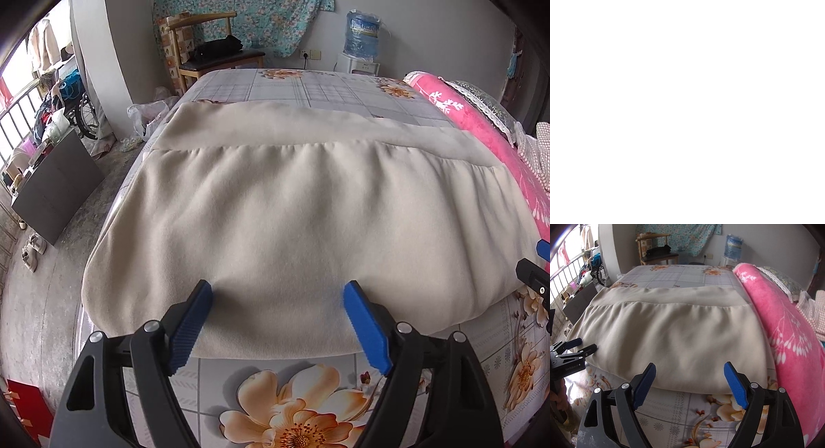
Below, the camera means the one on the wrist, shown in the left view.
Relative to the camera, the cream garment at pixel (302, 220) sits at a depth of 12.5 centimetres.
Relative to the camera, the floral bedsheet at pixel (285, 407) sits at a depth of 9.3 centimetres.
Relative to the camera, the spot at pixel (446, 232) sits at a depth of 10.6 centimetres.
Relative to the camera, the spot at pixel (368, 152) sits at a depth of 13.9 centimetres.
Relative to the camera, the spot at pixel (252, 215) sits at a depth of 13.2 centimetres.
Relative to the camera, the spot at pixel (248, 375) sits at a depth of 10.5 centimetres.
